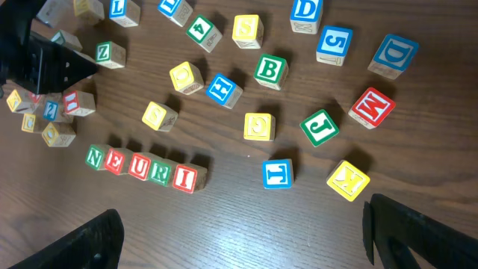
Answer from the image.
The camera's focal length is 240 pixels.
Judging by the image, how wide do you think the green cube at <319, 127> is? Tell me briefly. In reality, the green cube at <319, 127> is 3.0 centimeters wide.
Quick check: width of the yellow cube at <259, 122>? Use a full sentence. To fit around the yellow cube at <259, 122>, the fingers should spread 3.5 centimeters.
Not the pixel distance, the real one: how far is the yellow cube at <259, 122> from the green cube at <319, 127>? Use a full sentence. From the yellow cube at <259, 122> to the green cube at <319, 127> it is 6.5 centimeters.
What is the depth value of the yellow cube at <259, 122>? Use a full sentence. As far as I can tell, the yellow cube at <259, 122> is 27.5 centimeters from the camera.
